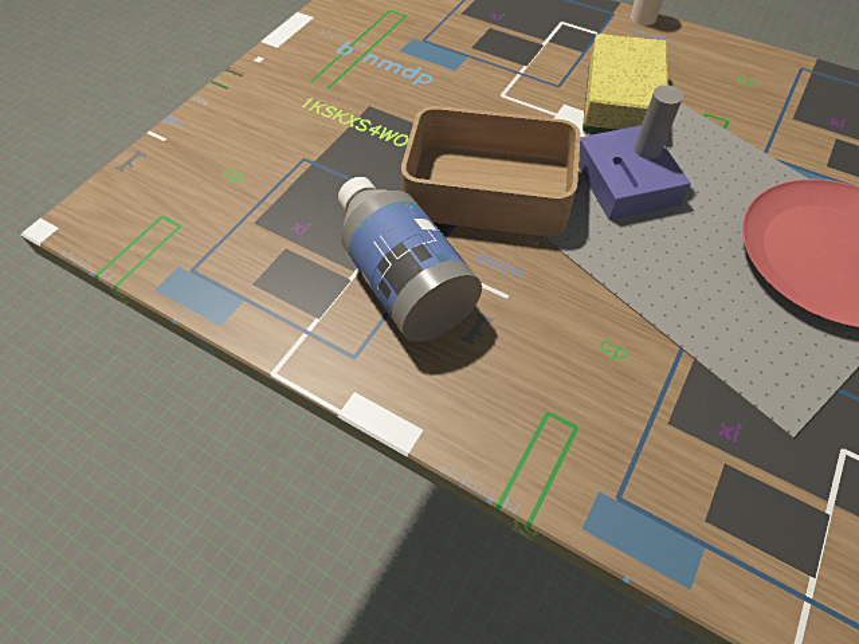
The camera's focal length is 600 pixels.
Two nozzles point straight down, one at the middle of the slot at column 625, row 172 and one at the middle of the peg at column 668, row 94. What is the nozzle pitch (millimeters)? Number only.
35

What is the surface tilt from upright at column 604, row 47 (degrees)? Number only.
89

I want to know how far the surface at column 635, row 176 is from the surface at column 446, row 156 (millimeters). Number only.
162

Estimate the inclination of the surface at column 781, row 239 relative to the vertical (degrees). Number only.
90

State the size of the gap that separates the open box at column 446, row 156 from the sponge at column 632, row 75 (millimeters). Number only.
46

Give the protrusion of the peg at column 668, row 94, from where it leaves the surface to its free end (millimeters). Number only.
55

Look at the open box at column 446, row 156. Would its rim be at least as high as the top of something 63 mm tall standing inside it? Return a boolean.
false

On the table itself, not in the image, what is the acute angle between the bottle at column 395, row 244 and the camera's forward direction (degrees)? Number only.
30

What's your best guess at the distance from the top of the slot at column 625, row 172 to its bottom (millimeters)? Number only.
7

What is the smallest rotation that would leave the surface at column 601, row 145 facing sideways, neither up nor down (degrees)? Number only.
90

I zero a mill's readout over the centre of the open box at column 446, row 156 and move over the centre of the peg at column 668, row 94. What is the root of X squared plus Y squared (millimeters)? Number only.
134

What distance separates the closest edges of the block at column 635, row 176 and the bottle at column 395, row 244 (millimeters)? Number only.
142

